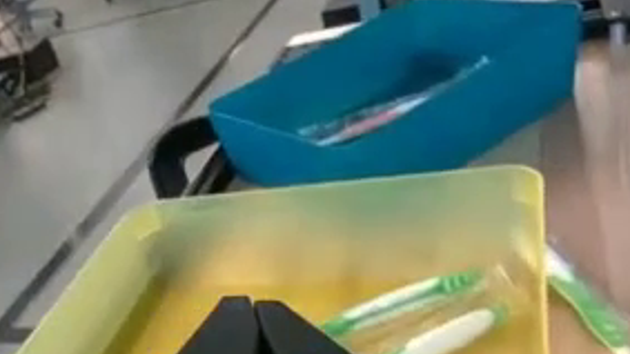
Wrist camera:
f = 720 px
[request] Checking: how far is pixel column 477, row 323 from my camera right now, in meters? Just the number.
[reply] 0.389
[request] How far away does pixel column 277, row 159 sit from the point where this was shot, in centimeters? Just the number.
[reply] 54.5
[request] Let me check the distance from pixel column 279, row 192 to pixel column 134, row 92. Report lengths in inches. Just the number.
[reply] 139.8
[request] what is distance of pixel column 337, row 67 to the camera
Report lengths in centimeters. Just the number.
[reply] 68.5
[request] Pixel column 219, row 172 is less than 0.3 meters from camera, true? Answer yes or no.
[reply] No
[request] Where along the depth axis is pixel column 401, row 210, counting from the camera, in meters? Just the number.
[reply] 0.434
